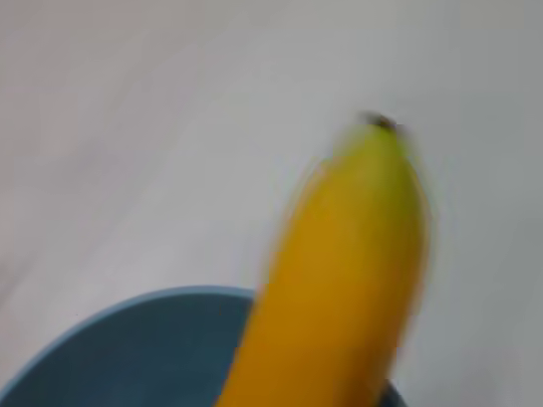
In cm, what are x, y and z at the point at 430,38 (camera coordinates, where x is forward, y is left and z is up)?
(40.6, -10.7, 11.1)

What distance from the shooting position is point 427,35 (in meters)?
0.409

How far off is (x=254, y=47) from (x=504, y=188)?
22.8 centimetres

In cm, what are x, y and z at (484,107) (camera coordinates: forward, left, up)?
(35.7, -12.6, 5.6)

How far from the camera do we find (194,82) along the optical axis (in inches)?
18.24

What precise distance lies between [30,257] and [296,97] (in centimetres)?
20.9

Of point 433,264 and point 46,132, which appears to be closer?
point 433,264

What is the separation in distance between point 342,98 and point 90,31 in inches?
11.02

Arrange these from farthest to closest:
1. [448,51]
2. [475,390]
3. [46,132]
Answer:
[46,132] > [448,51] > [475,390]

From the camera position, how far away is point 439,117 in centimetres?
36.4

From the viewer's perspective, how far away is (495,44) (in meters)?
0.384

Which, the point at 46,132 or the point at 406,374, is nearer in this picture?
the point at 406,374

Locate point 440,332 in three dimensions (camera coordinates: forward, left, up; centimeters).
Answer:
(28.6, -8.0, -6.1)

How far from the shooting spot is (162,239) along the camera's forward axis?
37.7 centimetres

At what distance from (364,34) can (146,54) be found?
0.186 m

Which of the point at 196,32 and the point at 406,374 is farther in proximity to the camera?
the point at 196,32

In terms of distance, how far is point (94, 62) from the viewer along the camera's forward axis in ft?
1.725

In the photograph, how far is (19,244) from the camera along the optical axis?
1.365 ft

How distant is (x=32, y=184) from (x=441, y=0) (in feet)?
1.062

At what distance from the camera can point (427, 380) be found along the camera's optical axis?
0.274 m

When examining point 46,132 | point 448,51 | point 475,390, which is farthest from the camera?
point 46,132

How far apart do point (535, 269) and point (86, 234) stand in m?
0.273

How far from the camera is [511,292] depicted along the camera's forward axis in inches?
11.28
